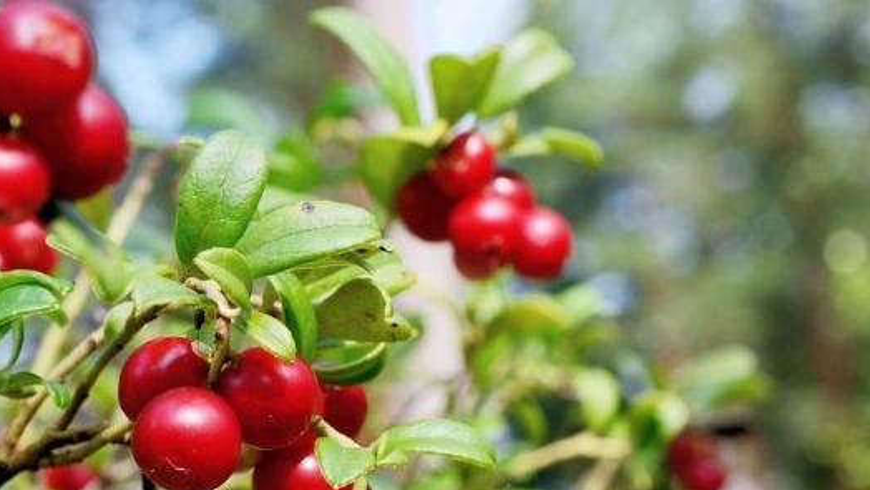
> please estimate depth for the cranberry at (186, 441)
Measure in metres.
Approx. 0.130m.
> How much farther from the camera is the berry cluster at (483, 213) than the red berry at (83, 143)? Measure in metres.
Approx. 0.029m.
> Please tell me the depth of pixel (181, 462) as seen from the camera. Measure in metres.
Approx. 0.130m.
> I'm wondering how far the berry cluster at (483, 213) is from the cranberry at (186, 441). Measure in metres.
Approx. 0.057m.
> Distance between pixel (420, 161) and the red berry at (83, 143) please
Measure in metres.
Approx. 0.046m.
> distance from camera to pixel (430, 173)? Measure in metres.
Approx. 0.186m.
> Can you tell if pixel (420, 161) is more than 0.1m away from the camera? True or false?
True.
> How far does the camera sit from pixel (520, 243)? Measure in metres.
Approx. 0.183m.
